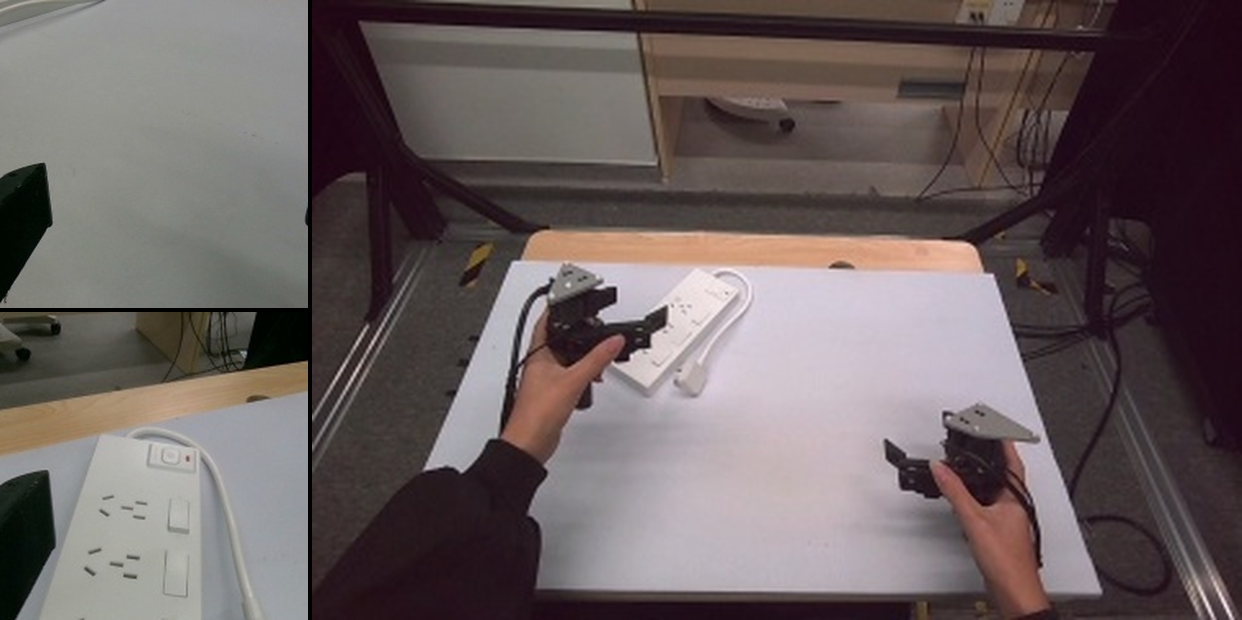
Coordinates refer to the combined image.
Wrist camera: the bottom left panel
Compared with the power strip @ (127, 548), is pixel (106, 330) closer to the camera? No
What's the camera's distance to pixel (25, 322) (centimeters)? 196.0 centimeters
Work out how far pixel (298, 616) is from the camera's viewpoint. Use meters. 0.226 meters
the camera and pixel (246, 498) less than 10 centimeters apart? No
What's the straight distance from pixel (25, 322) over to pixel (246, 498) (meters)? 2.008 meters
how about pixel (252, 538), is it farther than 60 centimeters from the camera No
